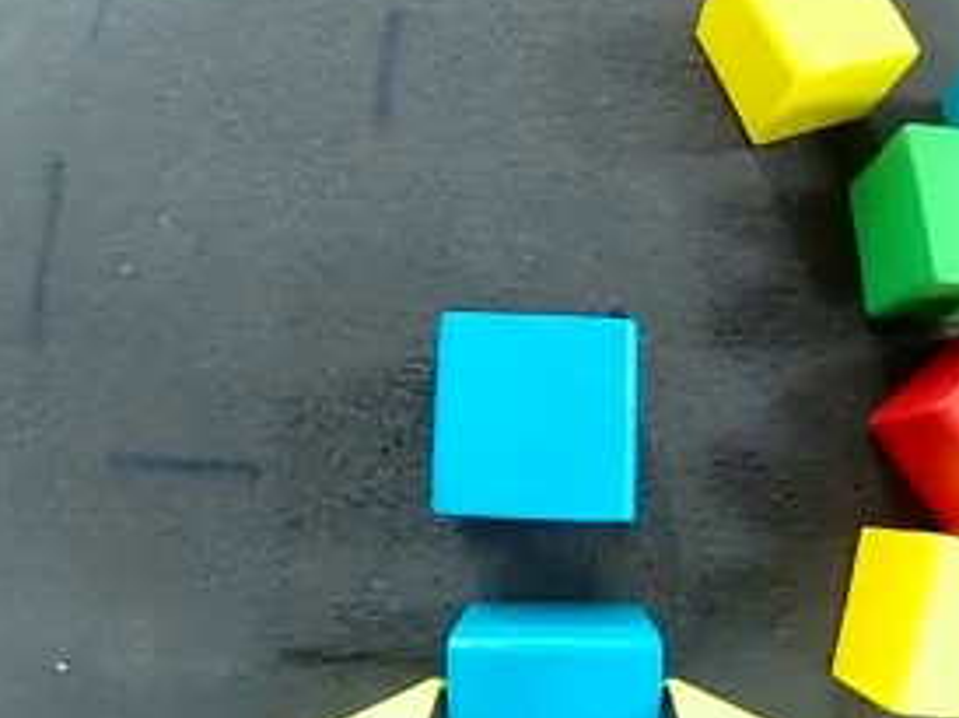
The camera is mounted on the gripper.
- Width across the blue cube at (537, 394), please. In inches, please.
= 1.2
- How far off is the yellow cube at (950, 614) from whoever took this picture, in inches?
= 4.1
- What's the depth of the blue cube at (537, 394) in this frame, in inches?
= 4.3
